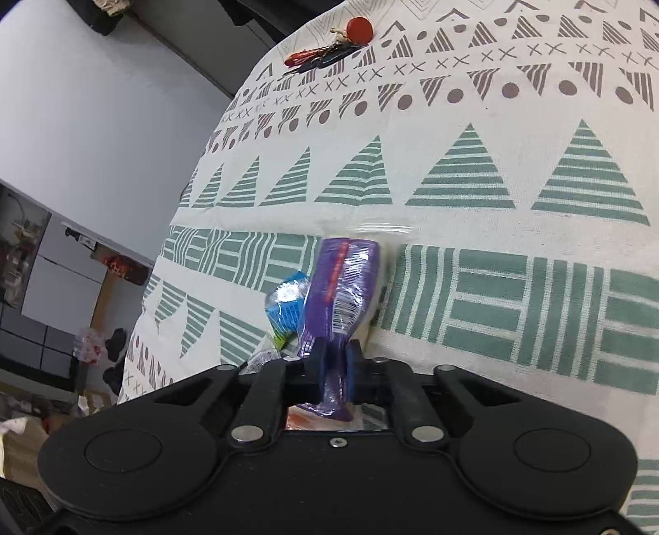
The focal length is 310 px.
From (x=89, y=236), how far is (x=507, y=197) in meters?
1.47

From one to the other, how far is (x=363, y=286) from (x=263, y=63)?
527 mm

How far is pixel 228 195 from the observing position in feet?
1.14

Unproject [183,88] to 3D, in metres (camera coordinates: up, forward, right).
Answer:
(0.872, 1.144, -0.740)

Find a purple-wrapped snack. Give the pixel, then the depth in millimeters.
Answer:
(340, 288), 143 millimeters

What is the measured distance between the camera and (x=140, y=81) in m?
0.97

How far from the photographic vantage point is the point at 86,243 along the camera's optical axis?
116.9 centimetres

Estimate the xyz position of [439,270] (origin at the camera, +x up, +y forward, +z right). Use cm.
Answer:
(0.0, 16.5, 5.6)

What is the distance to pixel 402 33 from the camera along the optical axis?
278 millimetres

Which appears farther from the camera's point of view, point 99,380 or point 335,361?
point 99,380

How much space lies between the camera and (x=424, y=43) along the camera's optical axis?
250mm

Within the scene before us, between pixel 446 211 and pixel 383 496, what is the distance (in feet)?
0.54

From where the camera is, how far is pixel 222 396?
0.07 metres

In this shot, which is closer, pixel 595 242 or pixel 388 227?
pixel 595 242

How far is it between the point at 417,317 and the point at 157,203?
4.488ft

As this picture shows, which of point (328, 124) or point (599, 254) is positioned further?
point (328, 124)

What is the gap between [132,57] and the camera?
0.89 metres

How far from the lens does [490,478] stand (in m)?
0.04
